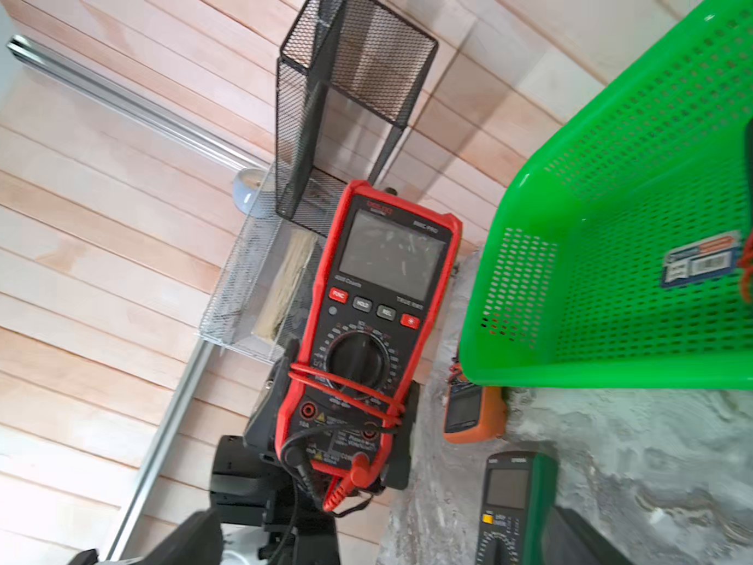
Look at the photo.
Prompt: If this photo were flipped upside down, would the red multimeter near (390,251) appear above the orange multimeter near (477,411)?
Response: No.

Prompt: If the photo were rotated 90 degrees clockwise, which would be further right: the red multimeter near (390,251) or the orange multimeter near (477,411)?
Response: The red multimeter.

